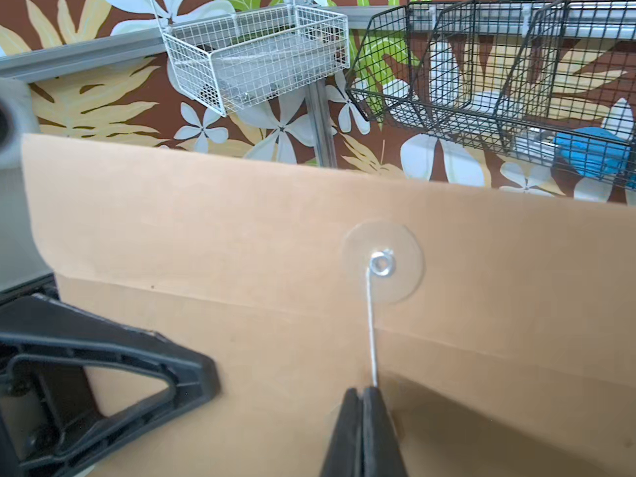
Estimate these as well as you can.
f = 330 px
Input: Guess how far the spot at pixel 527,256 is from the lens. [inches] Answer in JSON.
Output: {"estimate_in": 3.1}
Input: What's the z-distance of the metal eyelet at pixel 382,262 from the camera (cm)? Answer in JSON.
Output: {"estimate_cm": 9.0}
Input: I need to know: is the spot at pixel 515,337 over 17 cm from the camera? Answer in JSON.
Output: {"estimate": false}
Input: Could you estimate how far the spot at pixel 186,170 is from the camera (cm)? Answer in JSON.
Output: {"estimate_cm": 10.0}
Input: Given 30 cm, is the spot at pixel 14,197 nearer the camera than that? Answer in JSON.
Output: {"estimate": true}
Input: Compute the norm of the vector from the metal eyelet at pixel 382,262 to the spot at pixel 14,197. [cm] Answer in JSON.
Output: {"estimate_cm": 15.2}
